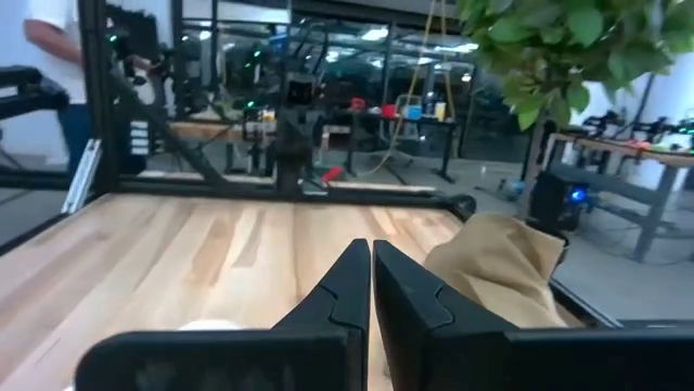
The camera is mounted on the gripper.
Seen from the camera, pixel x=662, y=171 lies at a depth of 278.6 cm.
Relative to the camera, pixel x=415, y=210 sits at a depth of 78.9 cm.
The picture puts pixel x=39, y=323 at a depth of 34.6 cm.
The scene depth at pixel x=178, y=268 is 46.4 cm.
